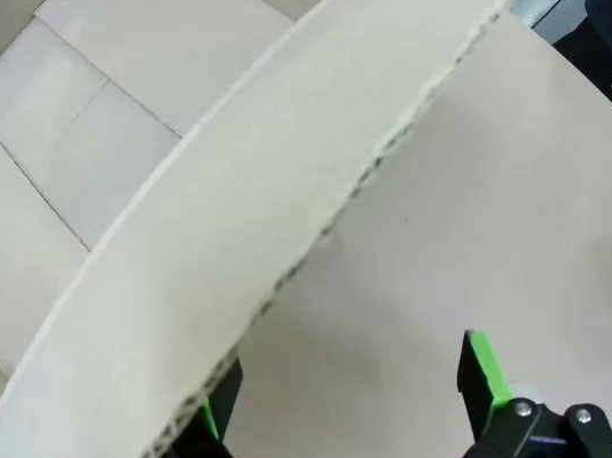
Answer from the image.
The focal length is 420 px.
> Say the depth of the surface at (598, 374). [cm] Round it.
25
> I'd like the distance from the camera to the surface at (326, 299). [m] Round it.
0.25
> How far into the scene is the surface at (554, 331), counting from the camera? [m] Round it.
0.26
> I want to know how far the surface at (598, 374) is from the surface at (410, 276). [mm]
187
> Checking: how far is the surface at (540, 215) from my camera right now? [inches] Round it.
11
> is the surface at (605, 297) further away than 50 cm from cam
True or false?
False
